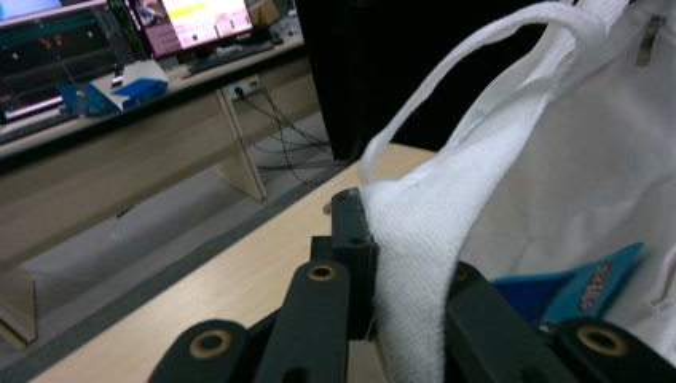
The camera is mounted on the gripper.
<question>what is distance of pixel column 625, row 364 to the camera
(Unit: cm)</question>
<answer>5.0</answer>
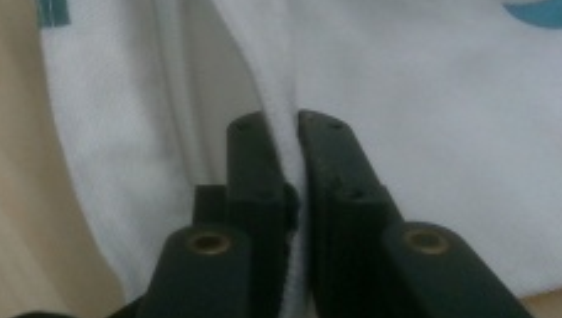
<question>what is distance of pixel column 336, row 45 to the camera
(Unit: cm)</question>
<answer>16.9</answer>
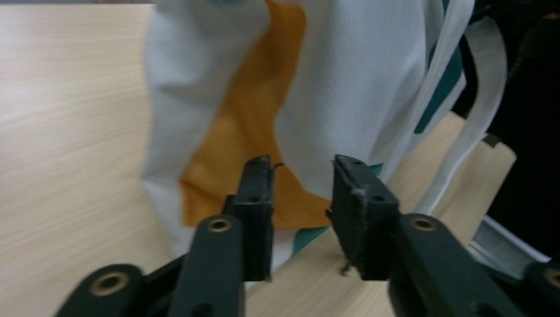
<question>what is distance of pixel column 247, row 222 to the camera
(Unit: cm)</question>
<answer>7.5</answer>
